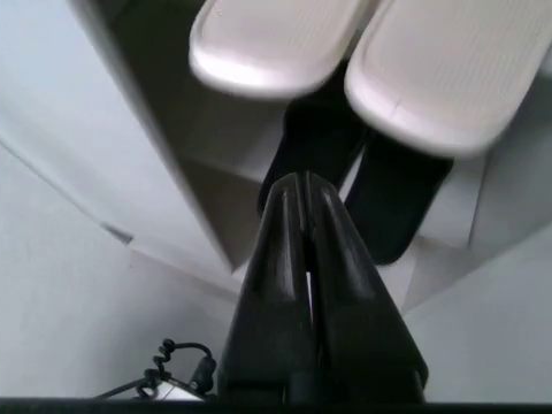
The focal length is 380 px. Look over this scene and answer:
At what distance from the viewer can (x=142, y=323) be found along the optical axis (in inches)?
30.19

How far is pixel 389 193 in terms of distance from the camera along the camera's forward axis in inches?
15.87

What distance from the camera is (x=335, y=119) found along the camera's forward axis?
1.421ft

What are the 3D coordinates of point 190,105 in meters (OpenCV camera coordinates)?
(-0.108, -0.129, 0.477)

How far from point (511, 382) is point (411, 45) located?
26.0 centimetres

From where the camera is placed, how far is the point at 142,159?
340 millimetres

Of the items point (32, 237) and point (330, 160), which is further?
point (32, 237)

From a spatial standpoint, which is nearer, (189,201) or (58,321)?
(189,201)

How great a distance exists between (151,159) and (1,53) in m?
0.13

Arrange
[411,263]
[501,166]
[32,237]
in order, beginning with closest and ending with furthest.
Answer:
[501,166] < [411,263] < [32,237]

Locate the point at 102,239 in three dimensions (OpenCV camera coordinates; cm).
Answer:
(-38.7, 7.3, 84.3)

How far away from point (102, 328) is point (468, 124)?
79.9cm

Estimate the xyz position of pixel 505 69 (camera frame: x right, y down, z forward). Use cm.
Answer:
(10.1, -6.0, 16.6)

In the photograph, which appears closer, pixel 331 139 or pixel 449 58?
pixel 449 58

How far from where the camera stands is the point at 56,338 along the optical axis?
30.29 inches

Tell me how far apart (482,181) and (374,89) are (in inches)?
12.11

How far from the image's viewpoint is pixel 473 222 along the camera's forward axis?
39.3cm

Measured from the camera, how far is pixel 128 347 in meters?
0.75

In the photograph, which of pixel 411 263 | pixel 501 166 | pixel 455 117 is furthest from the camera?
pixel 411 263

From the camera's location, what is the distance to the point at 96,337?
764 millimetres

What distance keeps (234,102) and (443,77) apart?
34.3 centimetres

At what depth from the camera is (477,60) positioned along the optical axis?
0.17m

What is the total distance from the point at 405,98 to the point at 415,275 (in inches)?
18.75
